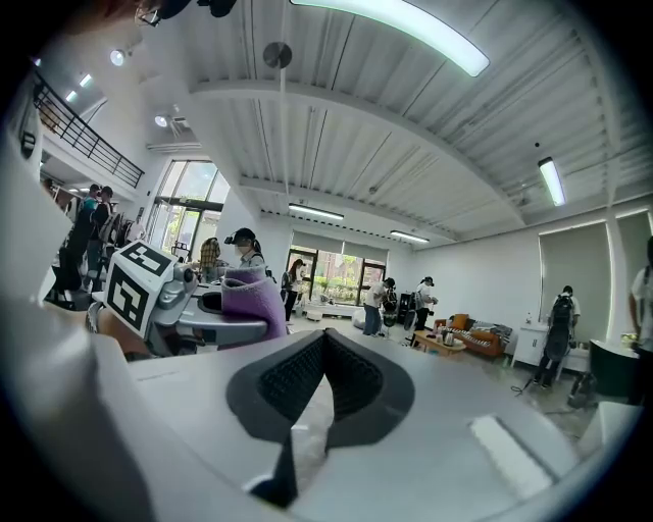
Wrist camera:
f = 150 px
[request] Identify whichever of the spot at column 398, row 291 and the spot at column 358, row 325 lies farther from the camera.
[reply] spot at column 398, row 291
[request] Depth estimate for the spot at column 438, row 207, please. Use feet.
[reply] 8.5
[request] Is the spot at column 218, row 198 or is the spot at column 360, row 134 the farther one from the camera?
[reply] spot at column 218, row 198
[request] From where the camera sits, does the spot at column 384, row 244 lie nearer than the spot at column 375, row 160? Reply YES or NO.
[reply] NO
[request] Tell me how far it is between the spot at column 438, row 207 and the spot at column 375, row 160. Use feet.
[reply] 5.7
